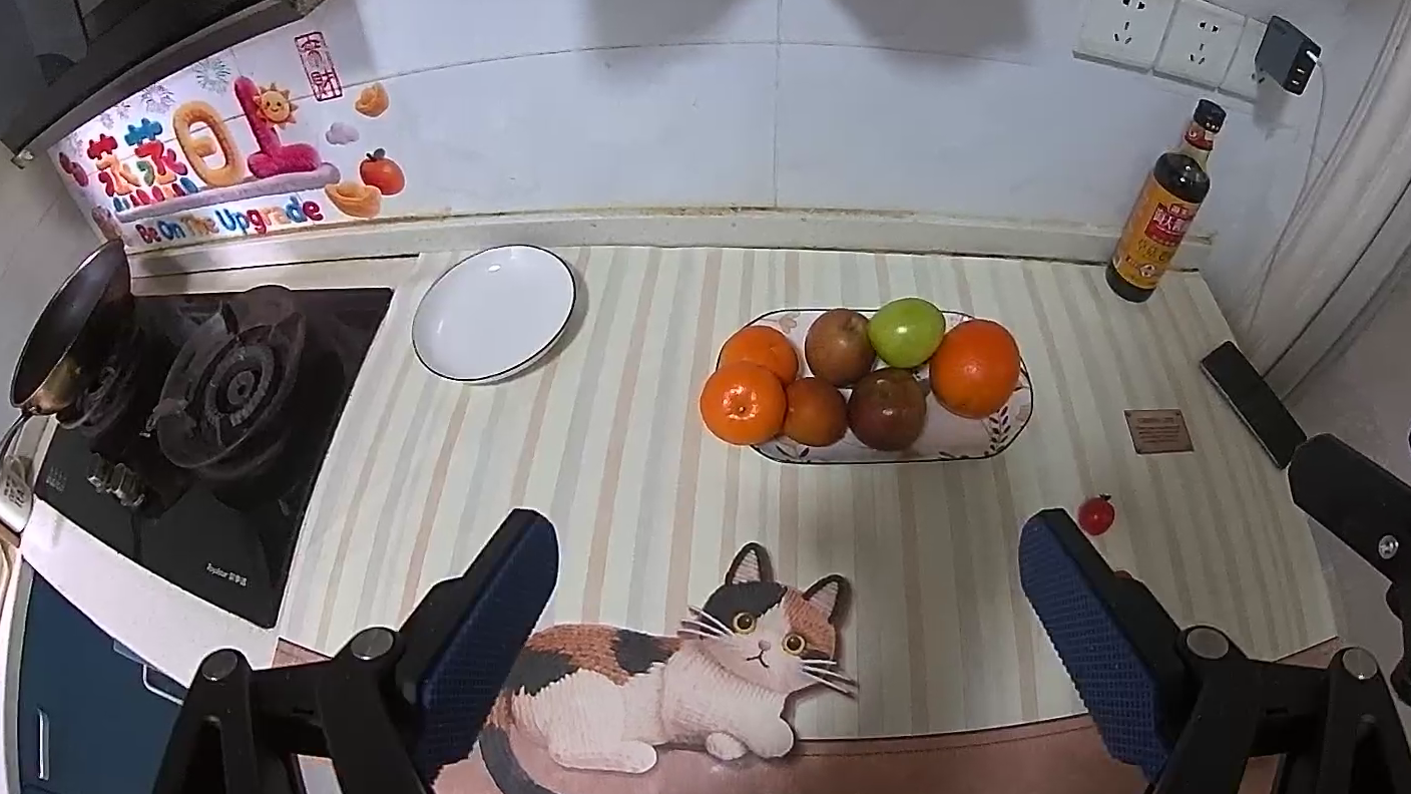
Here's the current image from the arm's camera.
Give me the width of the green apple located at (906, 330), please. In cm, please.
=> Around 6.0 cm, I'd say.
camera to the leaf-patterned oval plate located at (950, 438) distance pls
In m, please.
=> Depth: 0.500 m.
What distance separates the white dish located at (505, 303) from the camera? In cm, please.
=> That's 58.2 cm.
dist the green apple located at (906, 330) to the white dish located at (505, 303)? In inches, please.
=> They're about 15.6 in apart.
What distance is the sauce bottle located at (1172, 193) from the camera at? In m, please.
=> The depth is 0.512 m.
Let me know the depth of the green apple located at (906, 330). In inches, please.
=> 18.4 in from the camera.
